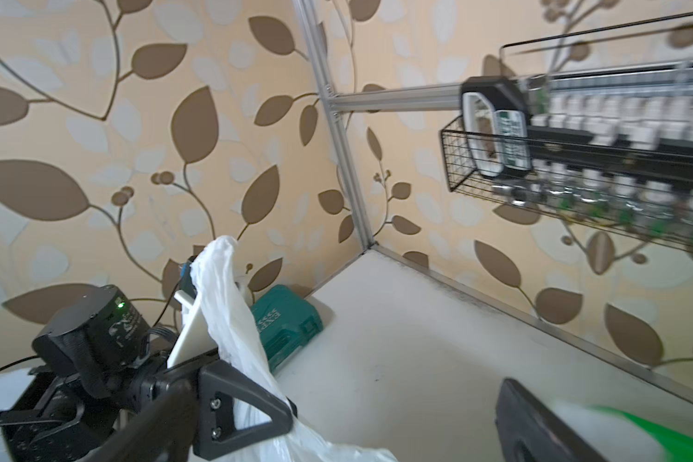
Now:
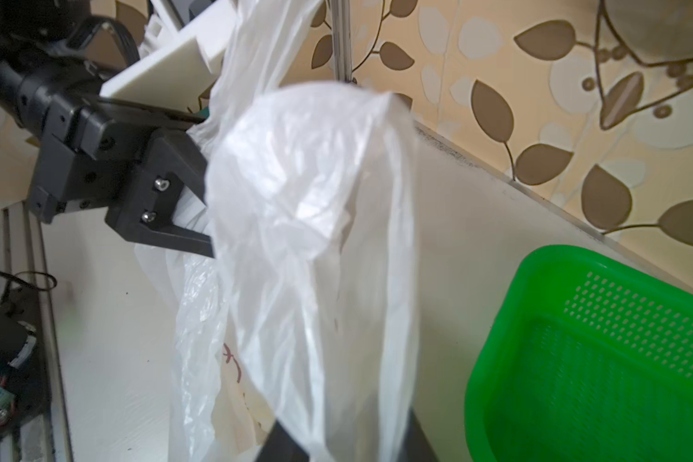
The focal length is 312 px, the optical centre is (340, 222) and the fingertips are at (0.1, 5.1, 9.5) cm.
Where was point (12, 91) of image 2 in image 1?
[129, 399]
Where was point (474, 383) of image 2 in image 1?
out of view
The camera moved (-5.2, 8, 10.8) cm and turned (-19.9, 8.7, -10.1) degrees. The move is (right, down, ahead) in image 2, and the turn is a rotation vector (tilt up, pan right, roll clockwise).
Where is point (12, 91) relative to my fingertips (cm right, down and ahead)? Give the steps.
In image 1: (129, 399)
Lens distortion: small, but non-square pixels can throw off triangulation
Depth ≈ 17.1 cm
Right of the camera ≈ -18.1 cm
Down from the camera ≈ -6.7 cm
From the fingertips = (right, down, depth) − fingertips = (-18.1, -6.7, 17.1) − (0.1, 5.1, 9.5) = (-18.2, -11.8, 7.6) cm
Between the fingers? no
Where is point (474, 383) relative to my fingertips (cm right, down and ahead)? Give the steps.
In image 1: out of view, so can't triangulate
Depth ≈ 28.0 cm
Right of the camera ≈ 12.1 cm
Down from the camera ≈ 13.5 cm
From the fingertips = (right, down, depth) − fingertips = (12.1, 13.5, 28.0) − (0.1, 5.1, 9.5) = (12.0, 8.4, 18.5) cm
Between the fingers? no
